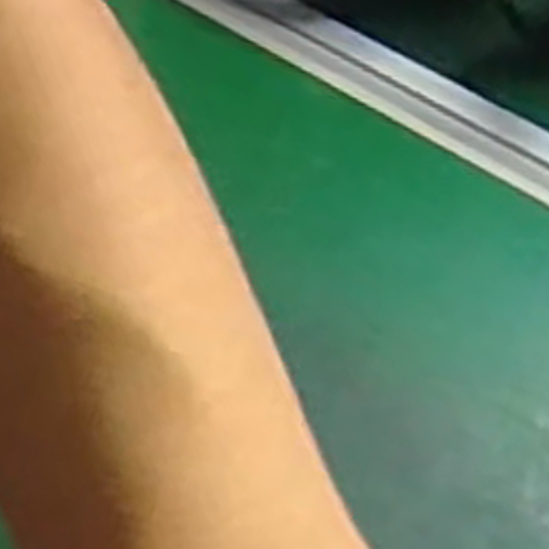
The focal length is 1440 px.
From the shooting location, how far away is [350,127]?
757 mm

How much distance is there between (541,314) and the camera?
2.181ft

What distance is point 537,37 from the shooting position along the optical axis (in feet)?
2.557

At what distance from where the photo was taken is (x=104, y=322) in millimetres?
218

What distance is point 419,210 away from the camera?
717 millimetres

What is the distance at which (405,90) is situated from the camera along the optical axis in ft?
2.525

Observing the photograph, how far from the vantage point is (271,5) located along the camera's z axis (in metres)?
0.823

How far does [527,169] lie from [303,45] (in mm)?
155

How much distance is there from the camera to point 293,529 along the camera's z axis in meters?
0.208

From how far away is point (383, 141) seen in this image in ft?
2.462

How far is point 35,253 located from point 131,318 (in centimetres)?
2.0

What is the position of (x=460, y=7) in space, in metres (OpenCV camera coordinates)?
(0.104, -0.150, 0.797)

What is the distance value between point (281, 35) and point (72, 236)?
59.3 cm

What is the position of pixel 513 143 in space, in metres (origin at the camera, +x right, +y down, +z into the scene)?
(0.122, -0.067, 0.731)

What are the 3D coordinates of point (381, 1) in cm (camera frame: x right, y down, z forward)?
(6.1, -15.6, 81.1)
